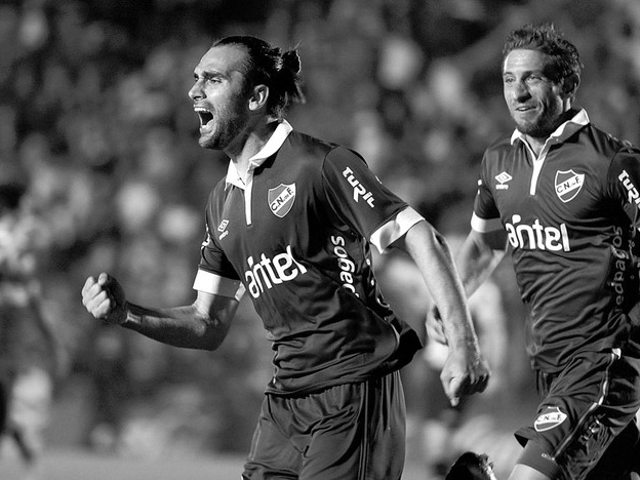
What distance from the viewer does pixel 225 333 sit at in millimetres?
8477

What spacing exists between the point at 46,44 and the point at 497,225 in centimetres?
1523

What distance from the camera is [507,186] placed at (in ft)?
30.5

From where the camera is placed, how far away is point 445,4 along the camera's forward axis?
22217 millimetres

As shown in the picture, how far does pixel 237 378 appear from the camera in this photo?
20.1m

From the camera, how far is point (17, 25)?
24.7 meters

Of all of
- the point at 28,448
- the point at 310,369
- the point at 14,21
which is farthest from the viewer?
the point at 14,21

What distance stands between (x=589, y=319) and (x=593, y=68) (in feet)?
36.6

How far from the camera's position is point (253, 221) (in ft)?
25.0

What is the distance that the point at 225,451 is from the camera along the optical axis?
1999 cm

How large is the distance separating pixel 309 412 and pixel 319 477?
1.19 ft

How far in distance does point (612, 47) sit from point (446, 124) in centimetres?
158

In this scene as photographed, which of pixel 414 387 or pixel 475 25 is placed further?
pixel 475 25

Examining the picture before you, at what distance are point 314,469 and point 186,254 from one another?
1396 centimetres

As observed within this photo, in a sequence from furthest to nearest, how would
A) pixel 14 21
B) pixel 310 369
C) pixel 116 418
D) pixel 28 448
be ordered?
pixel 14 21 → pixel 116 418 → pixel 28 448 → pixel 310 369

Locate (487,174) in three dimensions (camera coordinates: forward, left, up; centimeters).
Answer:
(954, -68, 26)

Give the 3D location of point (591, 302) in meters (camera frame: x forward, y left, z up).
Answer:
(8.79, -1.01, -0.23)

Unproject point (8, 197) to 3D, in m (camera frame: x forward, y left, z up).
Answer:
(15.24, 2.01, 0.27)

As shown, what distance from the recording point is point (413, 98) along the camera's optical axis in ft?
69.2

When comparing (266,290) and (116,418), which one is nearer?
(266,290)

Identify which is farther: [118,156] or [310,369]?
[118,156]

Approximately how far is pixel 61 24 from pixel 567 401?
1672 cm

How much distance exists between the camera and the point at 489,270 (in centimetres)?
987
